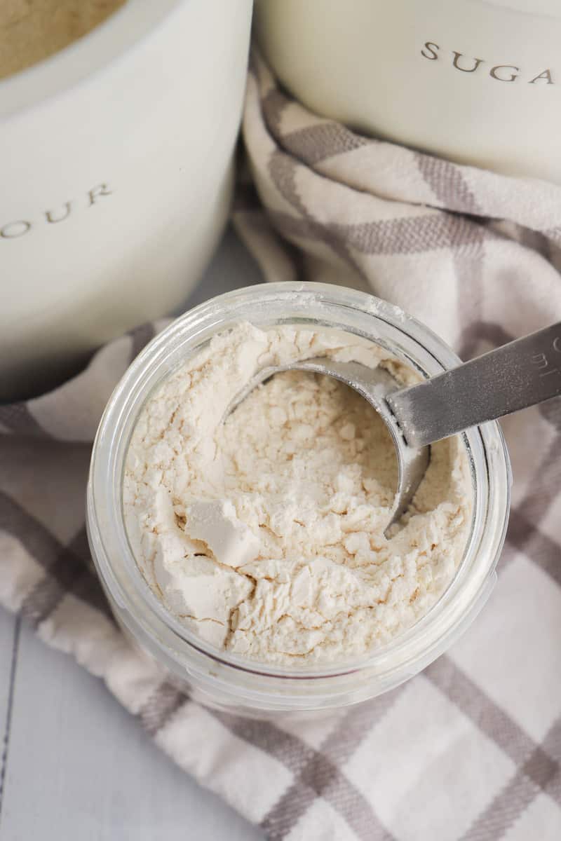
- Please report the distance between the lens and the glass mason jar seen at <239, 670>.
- 29.1cm from the camera.
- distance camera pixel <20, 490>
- Somewhere near 36.0cm.
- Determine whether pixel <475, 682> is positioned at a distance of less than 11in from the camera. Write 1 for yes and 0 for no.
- 0
